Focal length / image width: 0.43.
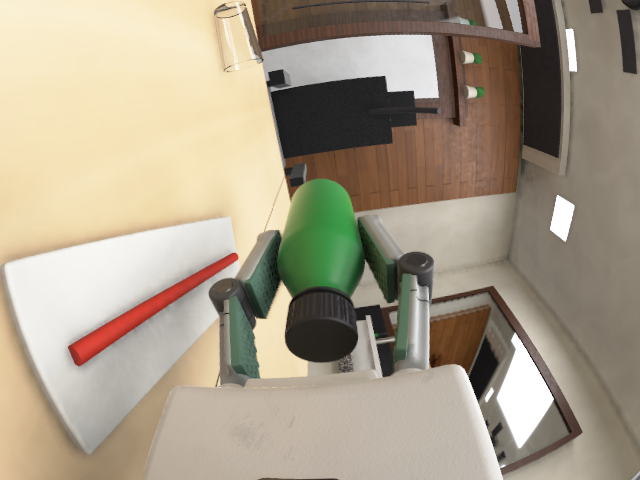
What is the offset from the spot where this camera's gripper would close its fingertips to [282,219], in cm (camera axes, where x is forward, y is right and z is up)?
(36.1, -7.1, 4.4)

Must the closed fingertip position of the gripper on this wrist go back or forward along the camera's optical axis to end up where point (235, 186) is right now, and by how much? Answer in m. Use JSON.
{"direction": "forward", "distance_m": 0.124}

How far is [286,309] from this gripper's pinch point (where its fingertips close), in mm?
305

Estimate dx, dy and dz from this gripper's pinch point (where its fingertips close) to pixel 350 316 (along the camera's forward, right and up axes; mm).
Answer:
(-59, 11, -23)

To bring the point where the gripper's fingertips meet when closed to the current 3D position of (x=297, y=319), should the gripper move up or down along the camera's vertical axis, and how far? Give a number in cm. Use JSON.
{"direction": "down", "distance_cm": 2.3}

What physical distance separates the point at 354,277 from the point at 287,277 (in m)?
0.031

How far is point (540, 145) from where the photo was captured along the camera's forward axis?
6.124ft

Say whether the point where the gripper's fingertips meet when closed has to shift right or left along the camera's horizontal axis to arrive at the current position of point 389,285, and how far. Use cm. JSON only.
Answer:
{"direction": "right", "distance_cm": 3.1}

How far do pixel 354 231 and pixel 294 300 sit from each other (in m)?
0.053

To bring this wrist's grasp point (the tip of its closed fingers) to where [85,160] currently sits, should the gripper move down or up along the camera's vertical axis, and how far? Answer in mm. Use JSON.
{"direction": "up", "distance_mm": 39}

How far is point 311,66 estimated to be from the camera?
183.1cm

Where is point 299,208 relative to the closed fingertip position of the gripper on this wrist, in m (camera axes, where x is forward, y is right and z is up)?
(0.001, -0.013, 0.023)

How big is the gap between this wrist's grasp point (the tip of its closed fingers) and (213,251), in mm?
87

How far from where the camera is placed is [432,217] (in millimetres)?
2700

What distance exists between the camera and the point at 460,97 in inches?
74.20

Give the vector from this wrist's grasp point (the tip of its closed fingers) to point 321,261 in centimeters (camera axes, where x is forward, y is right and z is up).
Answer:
(-3.8, 0.0, -0.4)

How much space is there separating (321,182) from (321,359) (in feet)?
0.402

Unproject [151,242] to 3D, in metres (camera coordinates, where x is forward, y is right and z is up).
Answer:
(0.121, -0.084, -0.001)

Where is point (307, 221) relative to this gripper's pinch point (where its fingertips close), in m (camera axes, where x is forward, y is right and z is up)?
(-0.020, -0.007, 0.014)

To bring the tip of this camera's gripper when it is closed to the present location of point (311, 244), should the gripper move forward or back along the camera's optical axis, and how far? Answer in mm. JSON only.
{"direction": "back", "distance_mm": 32}
